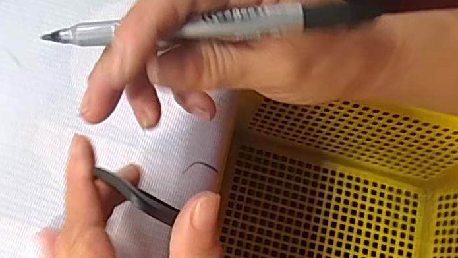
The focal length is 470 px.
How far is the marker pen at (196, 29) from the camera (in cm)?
17.5
